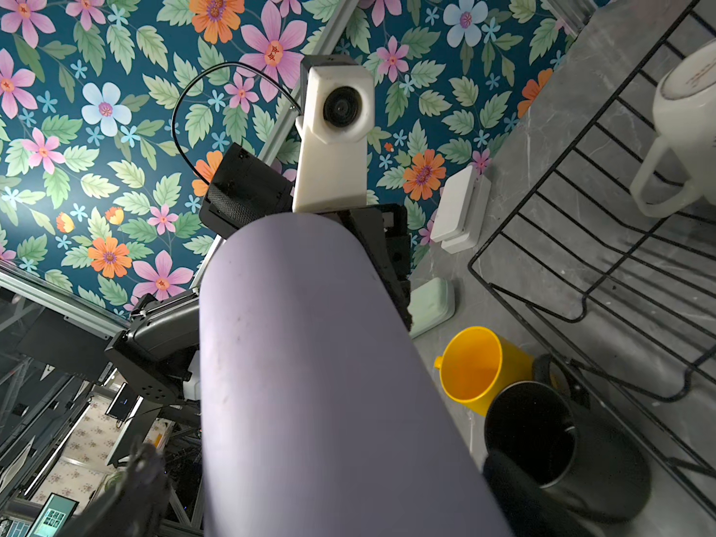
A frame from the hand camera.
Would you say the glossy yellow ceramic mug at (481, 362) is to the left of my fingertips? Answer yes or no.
no
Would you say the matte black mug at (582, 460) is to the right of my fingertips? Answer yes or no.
yes
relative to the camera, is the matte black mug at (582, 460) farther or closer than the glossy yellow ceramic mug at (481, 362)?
closer
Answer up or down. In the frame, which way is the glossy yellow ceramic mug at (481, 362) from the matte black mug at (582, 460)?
up
